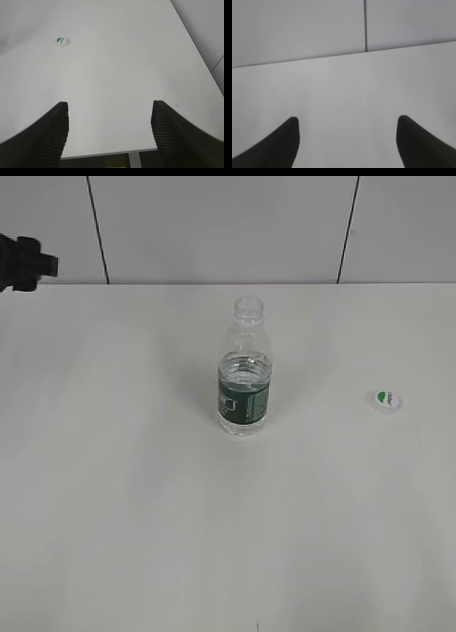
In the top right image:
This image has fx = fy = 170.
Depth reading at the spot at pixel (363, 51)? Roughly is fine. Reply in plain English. It's roughly 39 cm from the lens.
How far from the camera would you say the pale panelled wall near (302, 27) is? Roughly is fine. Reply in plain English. Somewhere near 34 cm.
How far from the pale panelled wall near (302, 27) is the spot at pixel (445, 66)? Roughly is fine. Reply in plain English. They're about 29 cm apart.
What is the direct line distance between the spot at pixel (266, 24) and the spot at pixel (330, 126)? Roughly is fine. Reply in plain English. I get 23 cm.
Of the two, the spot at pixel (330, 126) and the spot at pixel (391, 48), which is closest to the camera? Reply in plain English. The closer one is the spot at pixel (330, 126).
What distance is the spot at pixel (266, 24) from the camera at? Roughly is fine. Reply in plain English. Close to 33 cm.
